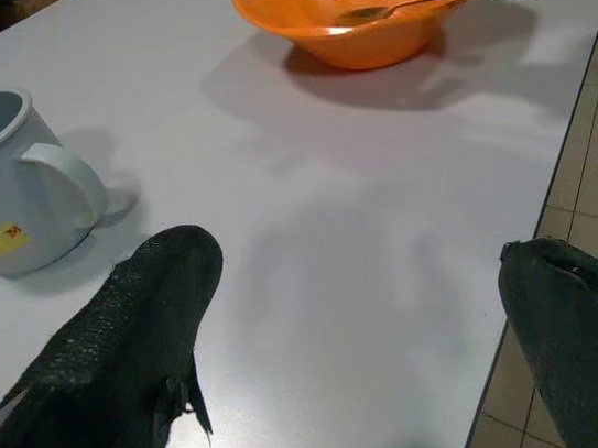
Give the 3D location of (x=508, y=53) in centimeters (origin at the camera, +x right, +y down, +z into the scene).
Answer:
(15.0, -12.2, 30.8)

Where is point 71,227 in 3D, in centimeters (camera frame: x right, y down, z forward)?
(-12.2, 0.2, 24.3)

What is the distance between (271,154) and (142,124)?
0.116 meters

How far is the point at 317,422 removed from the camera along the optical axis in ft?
0.585

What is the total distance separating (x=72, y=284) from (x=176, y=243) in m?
0.194

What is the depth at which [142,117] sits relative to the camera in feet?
1.138

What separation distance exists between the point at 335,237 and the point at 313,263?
0.77 inches

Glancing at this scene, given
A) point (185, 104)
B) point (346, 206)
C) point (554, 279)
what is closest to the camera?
point (554, 279)

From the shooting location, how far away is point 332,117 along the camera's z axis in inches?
11.90

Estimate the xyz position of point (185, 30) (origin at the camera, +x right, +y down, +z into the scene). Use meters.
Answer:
(-0.111, -0.190, 0.437)

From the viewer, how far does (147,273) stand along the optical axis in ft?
0.246

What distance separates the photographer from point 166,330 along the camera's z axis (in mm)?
73

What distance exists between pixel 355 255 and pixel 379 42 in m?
0.156

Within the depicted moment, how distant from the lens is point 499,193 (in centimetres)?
23.2

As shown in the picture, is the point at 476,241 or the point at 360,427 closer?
the point at 360,427

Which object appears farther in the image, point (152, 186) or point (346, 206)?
point (152, 186)

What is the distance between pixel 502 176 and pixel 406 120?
7.5 centimetres

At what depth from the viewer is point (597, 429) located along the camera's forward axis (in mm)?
68

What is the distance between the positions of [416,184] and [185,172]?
148 mm

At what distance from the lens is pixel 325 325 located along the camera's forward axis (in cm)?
20.4

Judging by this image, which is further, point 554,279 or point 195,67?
point 195,67

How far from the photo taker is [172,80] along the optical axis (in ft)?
1.233

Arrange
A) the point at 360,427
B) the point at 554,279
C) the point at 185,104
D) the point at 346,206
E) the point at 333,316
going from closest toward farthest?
1. the point at 554,279
2. the point at 360,427
3. the point at 333,316
4. the point at 346,206
5. the point at 185,104
